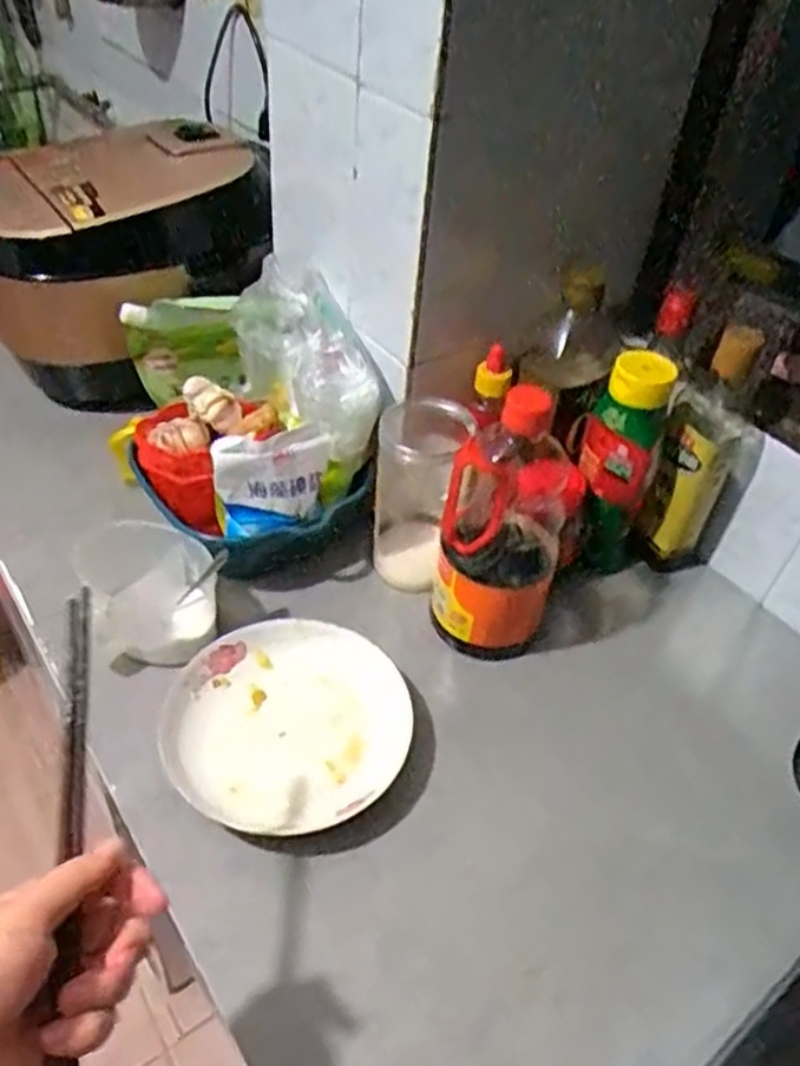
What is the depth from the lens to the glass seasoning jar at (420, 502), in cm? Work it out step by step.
Edge pixels: (443, 398), (390, 586)
Physical size across the view ≈ 18.3 cm
Size in pixels = √((443 - 390)² + (586 - 398)²) = 195 px
Focal length ≈ 800 px
Depth = focal length × physical size / size in pixels = 800 × 18.3 / 195 = 75.1 cm
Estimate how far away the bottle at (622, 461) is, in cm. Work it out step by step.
Edge pixels: (643, 349), (590, 570)
Physical size across the view ≈ 21.7 cm
Size in pixels = √((643 - 590)² + (570 - 349)²) = 227 px
Depth = focal length × physical size / size in pixels = 800 × 21.7 / 227 = 76.5 cm
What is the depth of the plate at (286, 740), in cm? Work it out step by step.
Edge pixels: (157, 732), (414, 732)
Physical size across the view ≈ 20.6 cm
Size in pixels = 414 - 157 = 257 px
Depth = focal length × physical size / size in pixels = 800 × 20.6 / 257 = 64.1 cm
